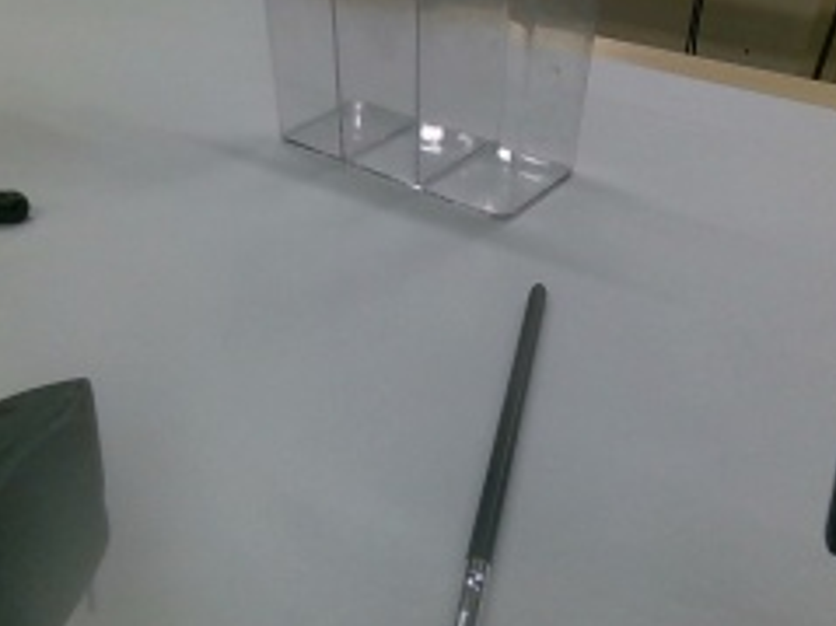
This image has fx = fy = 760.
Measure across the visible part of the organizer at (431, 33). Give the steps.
Actual span: about 13.3 cm
Edges: (274, 76), (585, 76)
Span in the image = 585 - 274 = 311 px
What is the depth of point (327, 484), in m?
0.194
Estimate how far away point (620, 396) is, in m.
0.218
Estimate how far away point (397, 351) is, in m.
0.235
